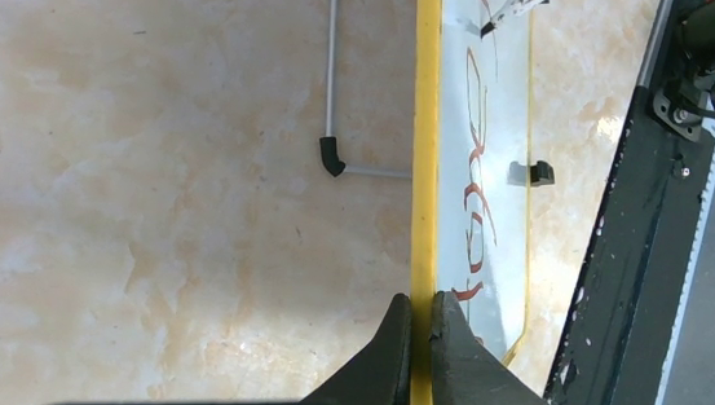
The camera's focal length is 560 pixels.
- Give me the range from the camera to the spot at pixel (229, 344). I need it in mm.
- 335 millimeters
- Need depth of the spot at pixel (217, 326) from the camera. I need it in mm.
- 334 millimeters
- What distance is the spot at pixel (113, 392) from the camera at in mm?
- 310 millimeters
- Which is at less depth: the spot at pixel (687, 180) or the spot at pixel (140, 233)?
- the spot at pixel (140, 233)
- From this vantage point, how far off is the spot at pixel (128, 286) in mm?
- 319 millimeters
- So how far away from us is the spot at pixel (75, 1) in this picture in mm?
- 326 millimeters
